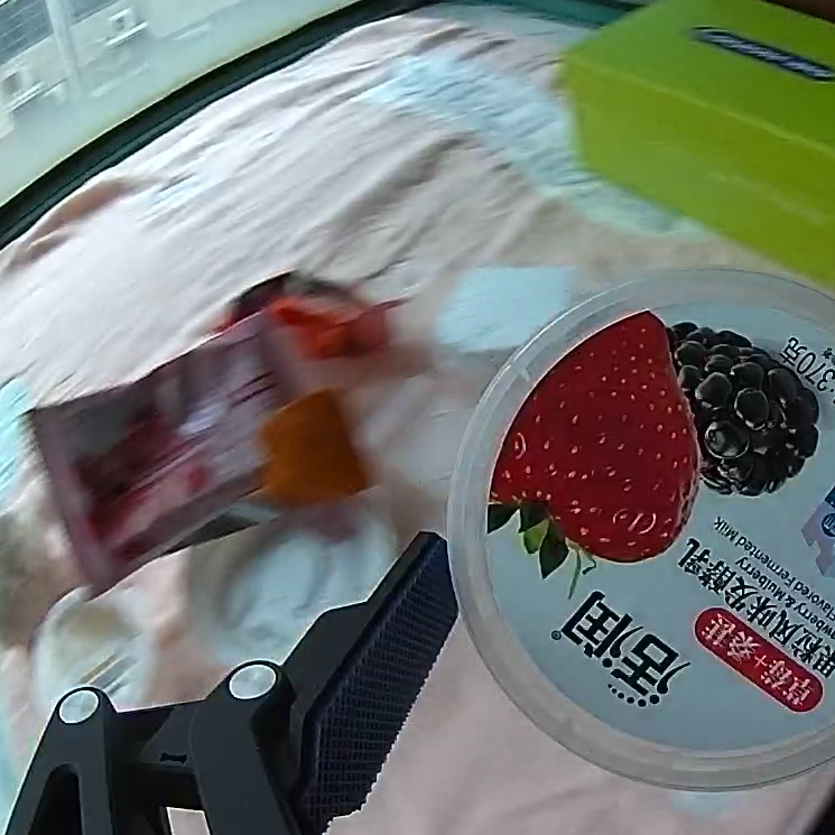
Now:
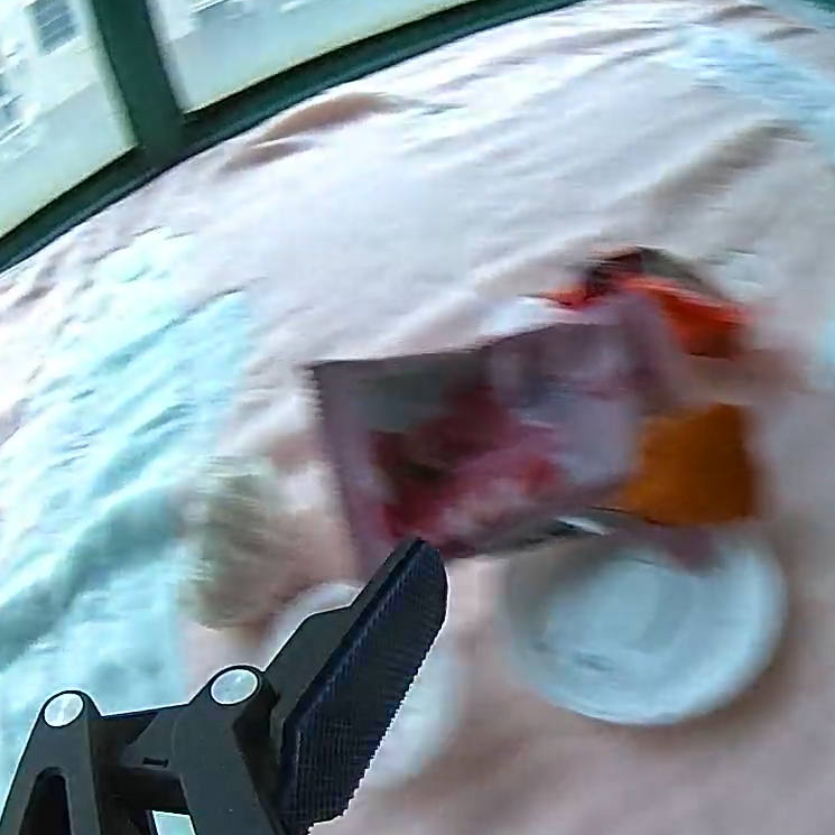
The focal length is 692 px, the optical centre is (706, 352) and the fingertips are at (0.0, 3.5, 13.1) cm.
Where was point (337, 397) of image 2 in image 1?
[49, 437]
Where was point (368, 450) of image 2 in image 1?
[74, 476]
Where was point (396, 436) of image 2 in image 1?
[92, 462]
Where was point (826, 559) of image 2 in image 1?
[443, 517]
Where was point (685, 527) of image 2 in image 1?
[323, 504]
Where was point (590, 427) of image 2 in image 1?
[232, 430]
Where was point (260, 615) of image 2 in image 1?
[31, 633]
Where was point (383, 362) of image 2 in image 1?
[77, 401]
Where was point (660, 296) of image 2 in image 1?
[285, 310]
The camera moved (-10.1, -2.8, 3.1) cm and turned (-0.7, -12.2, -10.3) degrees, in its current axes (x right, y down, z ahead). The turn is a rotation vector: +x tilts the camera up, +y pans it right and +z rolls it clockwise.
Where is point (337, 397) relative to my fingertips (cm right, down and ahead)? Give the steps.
Same point in image 1: (49, 437)
Lens distortion: too large to triangulate
Depth ~ 19.6 cm
Right of the camera ~ -11.7 cm
Down from the camera ~ 1.4 cm
From the fingertips = (right, down, depth) - fingertips = (-11.7, 1.4, 19.6) - (0.0, 3.5, 13.1) = (-11.7, -2.1, 6.5) cm
Between the fingers? no
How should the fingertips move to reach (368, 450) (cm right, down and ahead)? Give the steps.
Same point in image 1: (74, 476)
Lens distortion: too large to triangulate
Depth ~ 19.9 cm
Right of the camera ~ -10.7 cm
Down from the camera ~ 3.1 cm
From the fingertips = (right, down, depth) - fingertips = (-10.7, 3.1, 19.9) - (0.0, 3.5, 13.1) = (-10.7, -0.4, 6.8) cm
Between the fingers? no
